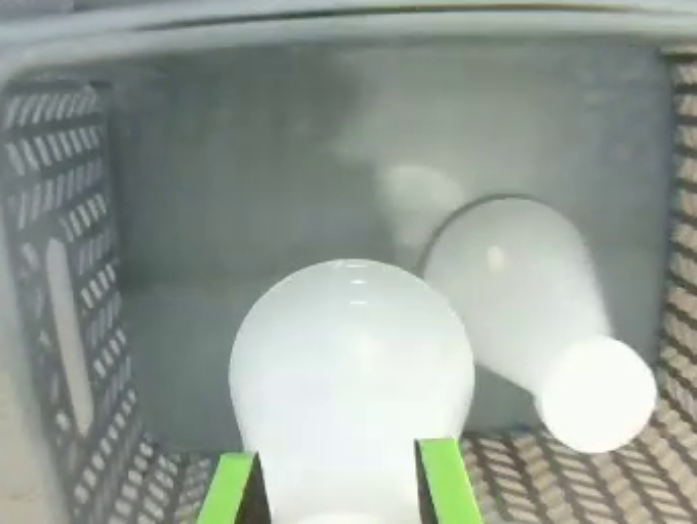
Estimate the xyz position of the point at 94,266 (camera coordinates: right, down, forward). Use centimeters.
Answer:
(-11.1, 0.1, 31.2)

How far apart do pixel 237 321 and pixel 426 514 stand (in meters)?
0.244

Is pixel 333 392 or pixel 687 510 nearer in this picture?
pixel 333 392

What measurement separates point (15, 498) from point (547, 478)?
4.392ft

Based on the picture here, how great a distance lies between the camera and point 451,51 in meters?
0.335

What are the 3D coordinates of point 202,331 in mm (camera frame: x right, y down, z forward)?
(-73, 35, 365)

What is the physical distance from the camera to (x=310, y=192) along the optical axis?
348mm

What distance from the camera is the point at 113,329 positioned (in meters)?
0.333

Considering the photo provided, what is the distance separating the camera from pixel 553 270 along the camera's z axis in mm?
302

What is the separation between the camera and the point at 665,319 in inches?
14.98

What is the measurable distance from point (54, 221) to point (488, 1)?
0.574 ft

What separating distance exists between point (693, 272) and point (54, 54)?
1.004 feet

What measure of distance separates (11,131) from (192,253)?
0.446 ft

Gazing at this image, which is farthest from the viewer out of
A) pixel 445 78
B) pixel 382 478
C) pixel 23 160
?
pixel 445 78

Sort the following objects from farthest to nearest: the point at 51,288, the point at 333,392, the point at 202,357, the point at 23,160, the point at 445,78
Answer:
the point at 202,357 → the point at 445,78 → the point at 51,288 → the point at 23,160 → the point at 333,392

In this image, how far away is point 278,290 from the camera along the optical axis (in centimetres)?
23.2

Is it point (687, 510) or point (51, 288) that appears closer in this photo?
point (51, 288)

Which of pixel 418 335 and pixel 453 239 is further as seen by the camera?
pixel 453 239

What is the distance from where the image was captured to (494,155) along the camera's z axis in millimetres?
350

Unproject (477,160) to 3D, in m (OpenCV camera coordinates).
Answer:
(0.062, -0.049, 0.350)

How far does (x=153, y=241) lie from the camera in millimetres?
349

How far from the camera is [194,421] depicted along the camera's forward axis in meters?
0.380

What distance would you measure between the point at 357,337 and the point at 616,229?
8.46 inches
